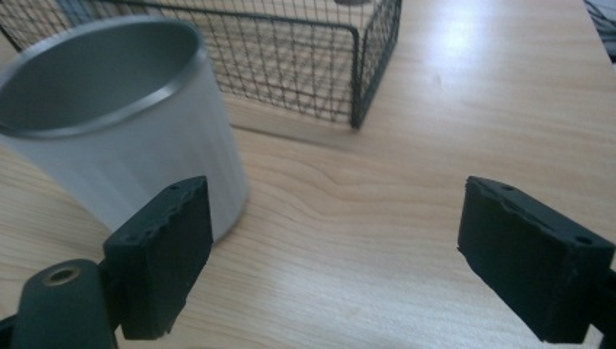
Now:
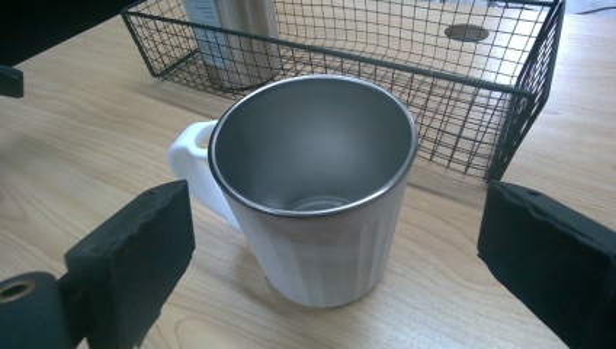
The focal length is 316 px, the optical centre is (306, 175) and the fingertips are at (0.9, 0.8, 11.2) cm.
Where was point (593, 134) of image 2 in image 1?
[453, 77]
